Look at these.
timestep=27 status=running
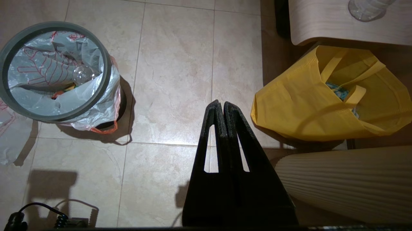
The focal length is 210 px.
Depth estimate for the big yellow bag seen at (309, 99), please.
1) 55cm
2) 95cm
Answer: 1) 55cm
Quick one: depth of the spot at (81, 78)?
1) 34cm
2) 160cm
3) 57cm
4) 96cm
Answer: 3) 57cm
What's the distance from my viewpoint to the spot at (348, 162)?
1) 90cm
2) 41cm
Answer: 2) 41cm
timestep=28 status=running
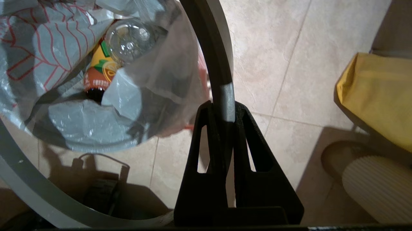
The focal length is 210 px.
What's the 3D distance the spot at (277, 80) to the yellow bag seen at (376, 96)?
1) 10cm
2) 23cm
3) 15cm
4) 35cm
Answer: 2) 23cm
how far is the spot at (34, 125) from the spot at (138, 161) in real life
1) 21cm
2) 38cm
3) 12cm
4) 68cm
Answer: 2) 38cm
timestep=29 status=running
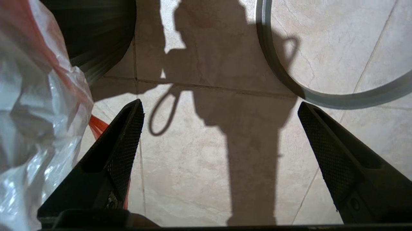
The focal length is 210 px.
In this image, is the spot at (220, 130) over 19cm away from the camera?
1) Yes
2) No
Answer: 1) Yes
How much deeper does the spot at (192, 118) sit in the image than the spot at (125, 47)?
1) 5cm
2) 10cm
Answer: 1) 5cm
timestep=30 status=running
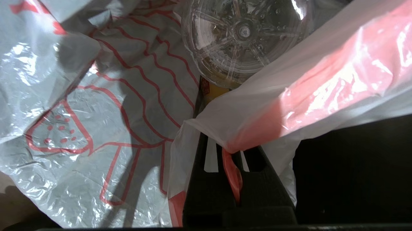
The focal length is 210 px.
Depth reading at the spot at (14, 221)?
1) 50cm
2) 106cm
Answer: 1) 50cm
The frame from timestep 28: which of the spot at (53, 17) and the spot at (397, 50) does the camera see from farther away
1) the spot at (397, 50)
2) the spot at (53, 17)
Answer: 1) the spot at (397, 50)
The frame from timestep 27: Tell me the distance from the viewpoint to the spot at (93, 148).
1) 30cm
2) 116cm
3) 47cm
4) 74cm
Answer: 4) 74cm
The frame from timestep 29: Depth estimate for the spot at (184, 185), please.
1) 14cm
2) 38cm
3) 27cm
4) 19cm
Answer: 2) 38cm
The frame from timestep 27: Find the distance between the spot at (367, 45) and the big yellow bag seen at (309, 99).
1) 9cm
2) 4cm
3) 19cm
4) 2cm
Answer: 3) 19cm
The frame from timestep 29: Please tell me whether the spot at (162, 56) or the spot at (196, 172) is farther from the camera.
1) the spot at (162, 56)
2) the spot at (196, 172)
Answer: 2) the spot at (196, 172)
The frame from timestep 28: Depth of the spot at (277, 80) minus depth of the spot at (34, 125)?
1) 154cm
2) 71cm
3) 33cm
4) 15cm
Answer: 3) 33cm
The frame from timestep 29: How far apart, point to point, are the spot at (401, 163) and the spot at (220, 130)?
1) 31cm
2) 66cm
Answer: 1) 31cm
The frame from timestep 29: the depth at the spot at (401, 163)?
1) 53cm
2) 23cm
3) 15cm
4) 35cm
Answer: 4) 35cm
